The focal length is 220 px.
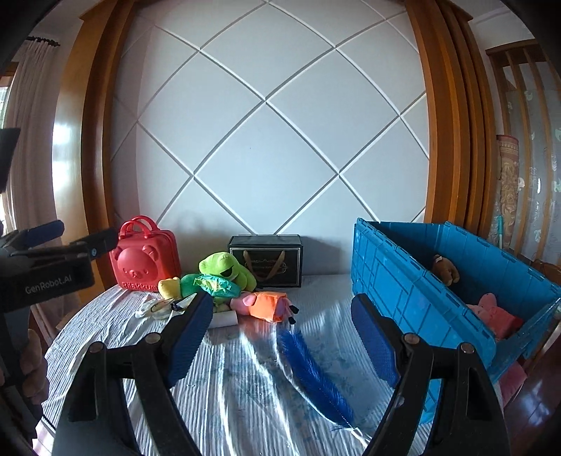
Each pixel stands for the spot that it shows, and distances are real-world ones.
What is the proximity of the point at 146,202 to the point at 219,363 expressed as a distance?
765 millimetres

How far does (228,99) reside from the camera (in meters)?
0.73

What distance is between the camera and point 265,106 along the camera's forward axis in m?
0.74

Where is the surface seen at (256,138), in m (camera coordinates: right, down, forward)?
(-0.093, -0.390, 0.787)

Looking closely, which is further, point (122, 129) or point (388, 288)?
point (122, 129)

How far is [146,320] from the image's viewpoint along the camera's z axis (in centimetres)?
59.1

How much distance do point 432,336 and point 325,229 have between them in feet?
2.29

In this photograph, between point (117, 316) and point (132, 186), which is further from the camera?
point (132, 186)

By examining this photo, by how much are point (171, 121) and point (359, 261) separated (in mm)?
909

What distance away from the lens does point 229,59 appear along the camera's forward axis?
663mm

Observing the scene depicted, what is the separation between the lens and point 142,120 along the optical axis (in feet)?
2.37

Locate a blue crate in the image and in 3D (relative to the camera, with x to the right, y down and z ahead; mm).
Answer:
[421,298], at (229, 99, 287)

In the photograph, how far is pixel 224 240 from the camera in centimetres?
91.5

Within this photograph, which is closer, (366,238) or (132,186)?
(366,238)

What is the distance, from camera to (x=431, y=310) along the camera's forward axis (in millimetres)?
256

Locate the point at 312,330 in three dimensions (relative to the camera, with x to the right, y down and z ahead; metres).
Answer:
(0.097, 0.281, 0.602)

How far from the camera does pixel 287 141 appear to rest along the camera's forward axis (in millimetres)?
794

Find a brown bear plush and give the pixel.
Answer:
[445,268]

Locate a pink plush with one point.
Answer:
[494, 314]

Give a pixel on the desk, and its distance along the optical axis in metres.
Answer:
(245, 396), 0.383 metres

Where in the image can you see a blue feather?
[311,375]

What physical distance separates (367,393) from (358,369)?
0.261 feet
